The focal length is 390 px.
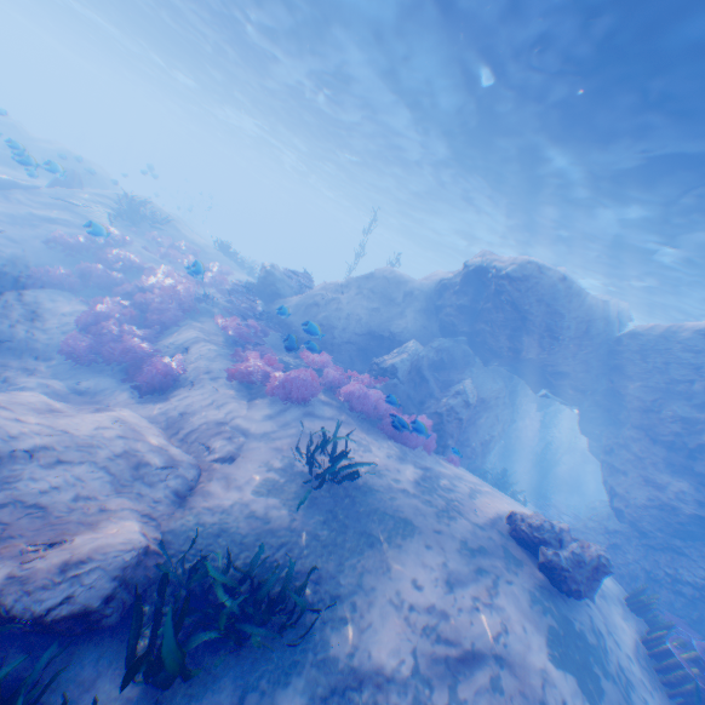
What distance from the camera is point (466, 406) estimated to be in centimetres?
1242

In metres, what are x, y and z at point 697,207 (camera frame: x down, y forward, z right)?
(-4.79, 13.13, 11.43)

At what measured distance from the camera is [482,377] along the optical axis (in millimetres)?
14625

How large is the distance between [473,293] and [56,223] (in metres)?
17.8

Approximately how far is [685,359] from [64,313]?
19839 millimetres

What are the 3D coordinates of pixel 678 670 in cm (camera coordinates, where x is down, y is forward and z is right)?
(614, 742, 629)

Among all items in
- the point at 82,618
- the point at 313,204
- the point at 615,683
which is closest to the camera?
the point at 82,618

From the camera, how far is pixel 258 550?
540 centimetres

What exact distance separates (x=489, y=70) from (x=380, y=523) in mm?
13563

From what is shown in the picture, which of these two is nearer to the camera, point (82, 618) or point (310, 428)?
point (82, 618)

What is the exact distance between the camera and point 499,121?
576 inches

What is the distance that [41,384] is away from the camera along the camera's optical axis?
9432 millimetres

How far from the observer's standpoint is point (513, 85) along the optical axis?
12.4 meters

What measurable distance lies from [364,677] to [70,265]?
675 inches

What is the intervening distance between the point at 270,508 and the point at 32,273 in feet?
44.1

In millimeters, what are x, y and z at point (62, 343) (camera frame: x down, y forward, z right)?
(-246, 10910, -8244)

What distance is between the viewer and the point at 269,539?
609 centimetres

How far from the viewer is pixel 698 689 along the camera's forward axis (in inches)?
295

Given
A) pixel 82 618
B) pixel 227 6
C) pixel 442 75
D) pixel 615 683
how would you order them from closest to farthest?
pixel 82 618, pixel 615 683, pixel 442 75, pixel 227 6

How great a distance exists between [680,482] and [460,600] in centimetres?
954

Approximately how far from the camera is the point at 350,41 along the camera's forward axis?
14986mm

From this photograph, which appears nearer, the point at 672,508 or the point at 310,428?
the point at 310,428

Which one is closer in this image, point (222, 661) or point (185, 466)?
point (222, 661)
